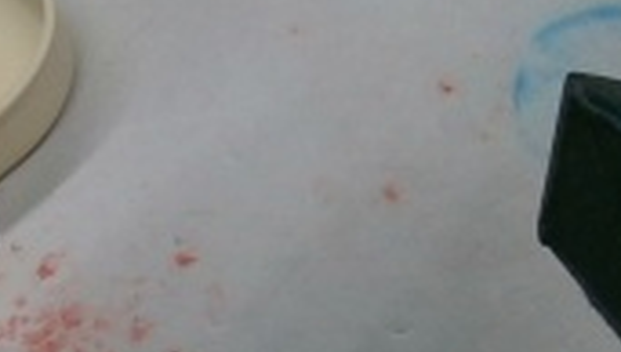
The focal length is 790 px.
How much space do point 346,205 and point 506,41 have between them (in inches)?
2.12

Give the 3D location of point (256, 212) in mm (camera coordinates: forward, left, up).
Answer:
(172, 12, -8)

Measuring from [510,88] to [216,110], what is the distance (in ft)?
0.220

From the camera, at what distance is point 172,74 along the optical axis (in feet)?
0.648

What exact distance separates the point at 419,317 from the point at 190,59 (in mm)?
89

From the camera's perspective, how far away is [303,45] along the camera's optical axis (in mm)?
194

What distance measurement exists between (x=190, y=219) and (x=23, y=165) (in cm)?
4.9

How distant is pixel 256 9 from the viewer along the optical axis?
0.670ft

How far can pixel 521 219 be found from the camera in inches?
6.32

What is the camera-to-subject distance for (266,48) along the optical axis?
19.6cm

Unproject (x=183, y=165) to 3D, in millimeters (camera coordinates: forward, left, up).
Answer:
(182, 30, 3)

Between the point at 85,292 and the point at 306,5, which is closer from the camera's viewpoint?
the point at 85,292

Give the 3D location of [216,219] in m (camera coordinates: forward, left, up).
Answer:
(0.172, 0.021, -0.010)

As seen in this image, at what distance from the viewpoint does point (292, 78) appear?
190 mm

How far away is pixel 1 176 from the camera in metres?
0.188

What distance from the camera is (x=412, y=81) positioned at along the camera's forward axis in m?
0.183

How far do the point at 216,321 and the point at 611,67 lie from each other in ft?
0.328

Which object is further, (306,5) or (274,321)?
(306,5)

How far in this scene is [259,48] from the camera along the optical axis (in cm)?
19.6
